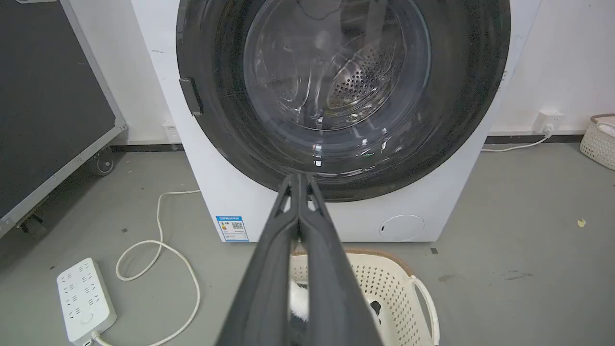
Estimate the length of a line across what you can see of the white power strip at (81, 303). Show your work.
Real size ≈ 11.3 cm
Endpoints: (62, 311), (108, 294)
Apparent size = √((108 - 62)² + (311 - 294)²) = 49 px
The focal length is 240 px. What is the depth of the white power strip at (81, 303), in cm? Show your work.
Distance from the camera = focal length × real size / apparent size = 240 × 11.3 / 49 = 55.3 cm
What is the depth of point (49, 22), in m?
0.74
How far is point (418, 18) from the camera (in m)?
0.34
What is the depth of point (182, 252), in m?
0.69
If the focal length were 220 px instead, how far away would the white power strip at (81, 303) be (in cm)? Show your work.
Distance from the camera = focal length × real size / apparent size = 220 × 11.3 / 49 = 50.7 cm
